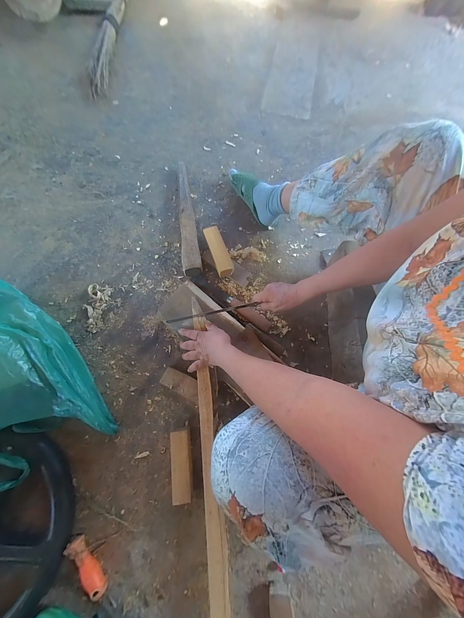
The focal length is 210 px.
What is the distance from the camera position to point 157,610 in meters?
0.421

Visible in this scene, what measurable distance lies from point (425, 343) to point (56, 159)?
44.94 inches

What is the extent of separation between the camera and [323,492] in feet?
0.707

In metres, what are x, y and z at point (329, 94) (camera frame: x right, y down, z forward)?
(0.454, -1.001, 0.979)

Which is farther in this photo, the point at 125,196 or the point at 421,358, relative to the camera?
the point at 125,196

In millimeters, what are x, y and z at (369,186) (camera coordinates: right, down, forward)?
(256, -228, 392)

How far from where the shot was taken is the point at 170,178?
745mm

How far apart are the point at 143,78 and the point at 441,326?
1.434 metres

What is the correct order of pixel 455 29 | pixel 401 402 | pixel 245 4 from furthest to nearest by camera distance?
pixel 245 4 > pixel 455 29 > pixel 401 402

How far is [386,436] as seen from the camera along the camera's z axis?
143 millimetres

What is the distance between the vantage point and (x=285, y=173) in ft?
2.569

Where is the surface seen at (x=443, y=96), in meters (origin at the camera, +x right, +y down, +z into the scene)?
(1.010, -1.017, 1.004)

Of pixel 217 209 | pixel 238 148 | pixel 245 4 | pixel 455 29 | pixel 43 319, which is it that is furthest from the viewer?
pixel 245 4

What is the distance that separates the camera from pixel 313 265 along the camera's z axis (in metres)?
0.652

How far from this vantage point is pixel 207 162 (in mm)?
772

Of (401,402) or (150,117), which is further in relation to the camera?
(150,117)

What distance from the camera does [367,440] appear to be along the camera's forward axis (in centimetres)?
14.8

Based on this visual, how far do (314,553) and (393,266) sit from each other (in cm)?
38.4

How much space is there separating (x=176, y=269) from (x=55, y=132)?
0.771 meters

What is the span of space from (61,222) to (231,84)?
96.4 cm

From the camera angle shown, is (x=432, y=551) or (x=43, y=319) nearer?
(x=432, y=551)

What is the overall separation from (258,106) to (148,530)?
1481mm

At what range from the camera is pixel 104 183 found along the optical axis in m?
0.729
